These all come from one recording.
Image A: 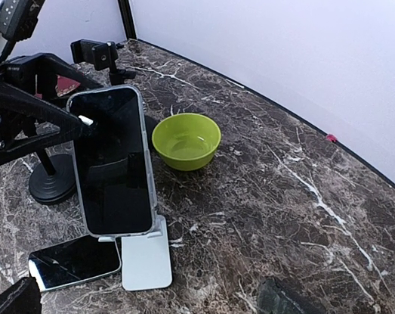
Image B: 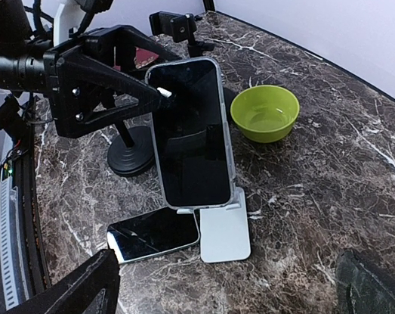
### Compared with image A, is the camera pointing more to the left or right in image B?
left

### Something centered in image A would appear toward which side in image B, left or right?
right

